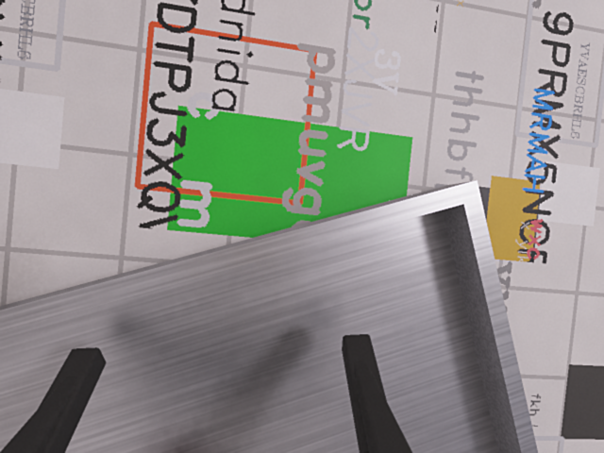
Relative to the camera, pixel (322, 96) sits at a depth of 154 mm.
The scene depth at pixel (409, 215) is 139 mm.
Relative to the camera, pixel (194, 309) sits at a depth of 147 mm.
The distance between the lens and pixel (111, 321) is 143 mm.
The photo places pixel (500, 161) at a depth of 166 mm.
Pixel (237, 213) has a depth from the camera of 151 mm.
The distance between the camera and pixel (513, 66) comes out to 165 mm.
